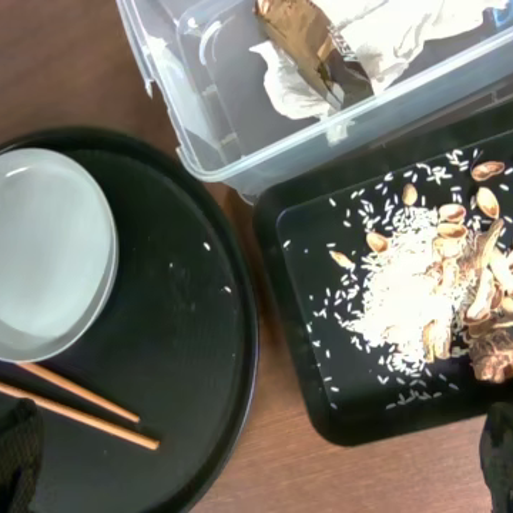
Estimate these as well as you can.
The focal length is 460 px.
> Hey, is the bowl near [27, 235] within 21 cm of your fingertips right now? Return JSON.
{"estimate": false}
